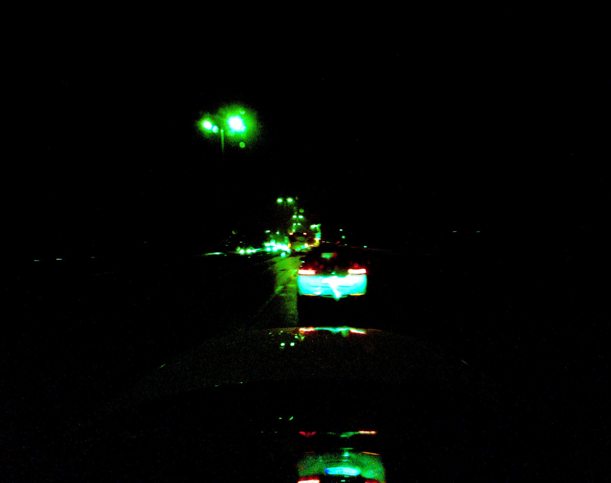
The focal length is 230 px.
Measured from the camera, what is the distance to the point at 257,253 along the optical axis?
23034 millimetres

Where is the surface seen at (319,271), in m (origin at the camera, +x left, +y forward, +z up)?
(-0.21, 5.18, -0.71)

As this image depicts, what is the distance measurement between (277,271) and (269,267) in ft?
7.93

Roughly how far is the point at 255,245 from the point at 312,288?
66.2m

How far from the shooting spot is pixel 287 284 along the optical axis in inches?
338

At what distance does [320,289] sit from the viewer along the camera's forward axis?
16.8ft

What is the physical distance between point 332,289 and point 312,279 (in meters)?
0.51

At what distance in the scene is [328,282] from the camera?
5.10 m

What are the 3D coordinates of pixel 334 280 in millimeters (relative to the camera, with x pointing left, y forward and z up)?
(-553, 5112, -887)

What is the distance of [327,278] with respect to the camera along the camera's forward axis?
5129 millimetres

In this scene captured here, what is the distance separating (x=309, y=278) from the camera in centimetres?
520

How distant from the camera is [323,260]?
17.0 ft

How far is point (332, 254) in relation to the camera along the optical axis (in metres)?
5.28

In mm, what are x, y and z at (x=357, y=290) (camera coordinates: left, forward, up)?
(-1062, 5111, -1105)

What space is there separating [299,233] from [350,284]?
26.6m

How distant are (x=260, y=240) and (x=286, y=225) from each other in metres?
26.0

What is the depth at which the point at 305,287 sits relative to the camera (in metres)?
5.16
